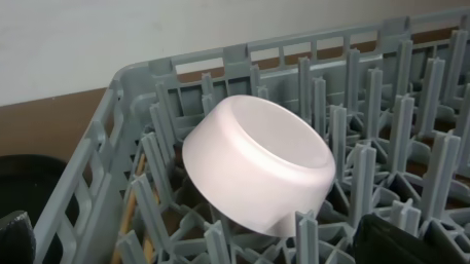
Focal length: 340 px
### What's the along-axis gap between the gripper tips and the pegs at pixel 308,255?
approx. 6.7 cm

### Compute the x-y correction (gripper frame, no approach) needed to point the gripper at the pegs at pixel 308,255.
right by 6.8 cm, down by 8.5 cm

